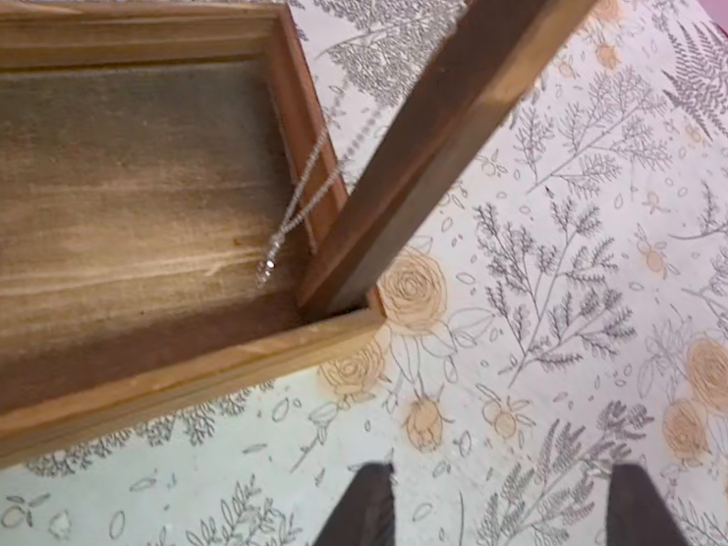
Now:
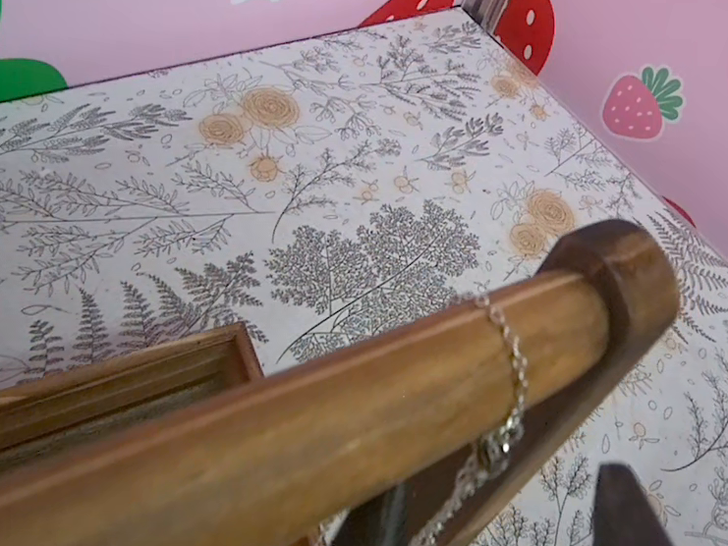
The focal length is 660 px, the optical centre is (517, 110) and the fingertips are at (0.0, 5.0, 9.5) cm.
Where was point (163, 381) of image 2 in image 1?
[207, 44]
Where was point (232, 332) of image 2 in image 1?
[276, 10]
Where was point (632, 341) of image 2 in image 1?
out of view
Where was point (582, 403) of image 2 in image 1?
out of view
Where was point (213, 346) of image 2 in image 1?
[257, 19]
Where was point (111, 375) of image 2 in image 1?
[160, 17]
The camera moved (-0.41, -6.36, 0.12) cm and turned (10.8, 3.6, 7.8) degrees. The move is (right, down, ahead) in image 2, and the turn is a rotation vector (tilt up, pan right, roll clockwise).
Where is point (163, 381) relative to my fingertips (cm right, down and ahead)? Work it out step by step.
Same point in image 1: (207, 44)
Lens distortion: small, but non-square pixels can throw off triangulation
Depth ≈ 29.2 cm
Right of the camera ≈ -15.6 cm
Down from the camera ≈ 11.2 cm
From the fingertips = (right, down, depth) − fingertips = (-15.6, 11.2, 29.2) − (0.0, 5.0, 9.5) = (-15.6, 6.2, 19.7) cm
Would closing now pinch that exact spot? no
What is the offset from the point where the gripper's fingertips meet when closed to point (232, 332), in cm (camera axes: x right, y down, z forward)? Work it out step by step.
Same point in image 1: (276, 10)
Lens distortion: small, but non-square pixels can throw off triangulation
Depth ≈ 30.8 cm
Right of the camera ≈ -13.3 cm
Down from the camera ≈ 9.6 cm
From the fingertips = (right, down, depth) − fingertips = (-13.3, 9.6, 30.8) − (0.0, 5.0, 9.5) = (-13.3, 4.6, 21.3) cm
Would closing now pinch that exact spot? no
